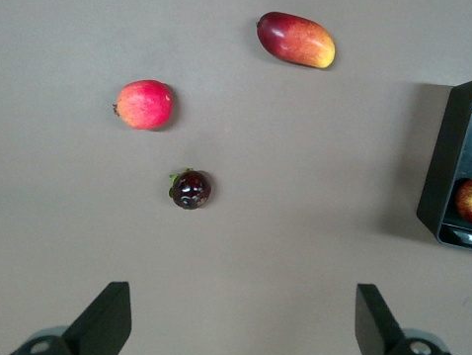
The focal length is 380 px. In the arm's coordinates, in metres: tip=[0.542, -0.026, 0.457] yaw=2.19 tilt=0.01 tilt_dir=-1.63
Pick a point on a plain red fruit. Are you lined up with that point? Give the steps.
Plain red fruit: pixel (143, 102)
Going straight down, the gripper lands at: (262, 173)
Gap right in the image ~ -0.165 m
Gap up in the image ~ 0.114 m
Image right, in the arm's axes = (cos(yaw), sin(yaw)) = (cos(2.19), sin(2.19)) = (-0.580, 0.814)
Image up, in the arm's axes = (-sin(yaw), cos(yaw)) = (-0.814, -0.580)
Move = gap right * image right + gap up * image up = -0.165 * (-0.580, 0.814) + 0.114 * (-0.814, -0.580) = (0.003, -0.200) m
New position = tip + move = (0.542, -0.026) + (0.003, -0.200) = (0.545, -0.226) m
Length of the move = sqrt(0.003**2 + (-0.200)**2) = 0.200 m
Lined up (within 0.02 m)? 0.200 >= 0.02, so no
